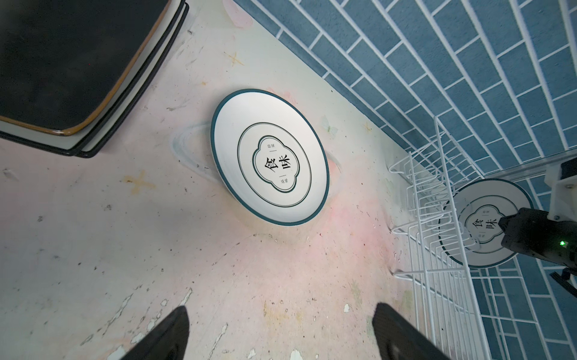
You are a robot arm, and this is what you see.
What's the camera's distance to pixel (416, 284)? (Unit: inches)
About 15.7 inches from the camera.
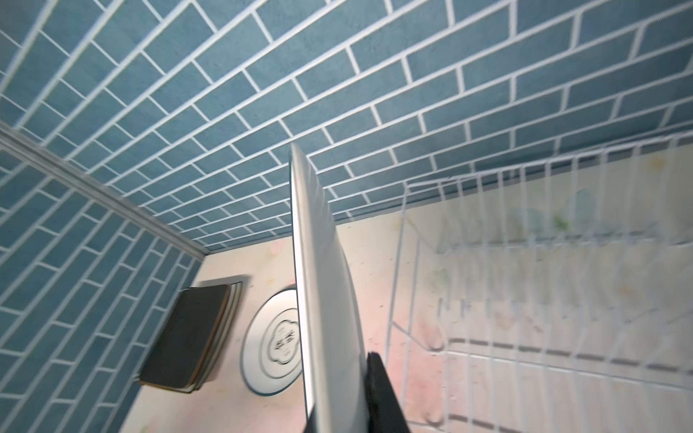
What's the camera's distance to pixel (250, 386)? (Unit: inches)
About 17.9 inches from the camera.
